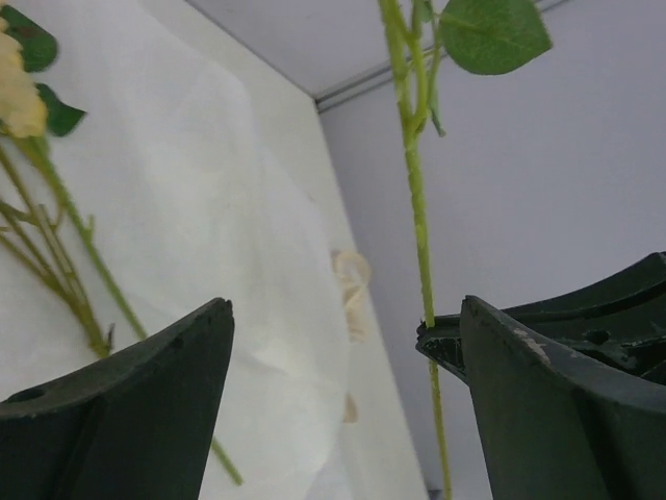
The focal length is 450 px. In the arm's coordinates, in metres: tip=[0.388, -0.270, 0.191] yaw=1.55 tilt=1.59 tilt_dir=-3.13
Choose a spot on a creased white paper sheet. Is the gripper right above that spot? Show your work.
Creased white paper sheet: pixel (209, 224)
Where the gripper would land: (16, 415)
Offset right in the picture: about 0.075 m
Offset up in the picture: about 0.196 m
Picture right, in the arm's axes = (cos(yaw), sin(yaw)) = (cos(1.55), sin(1.55)) = (0.021, 1.000)
Picture up, in the arm's axes = (-sin(yaw), cos(yaw)) = (-1.000, 0.021)
Move = offset right * picture right + offset up * picture up = 0.075 * (0.021, 1.000) + 0.196 * (-1.000, 0.021) = (-0.194, 0.079) m
Goal = tip + move = (0.388, -0.270) + (-0.194, 0.079) = (0.194, -0.191) m
Length of the move = sqrt((-0.194)^2 + 0.079^2) = 0.209 m
Lined up (within 0.02 m)? 0.209 >= 0.02, so no
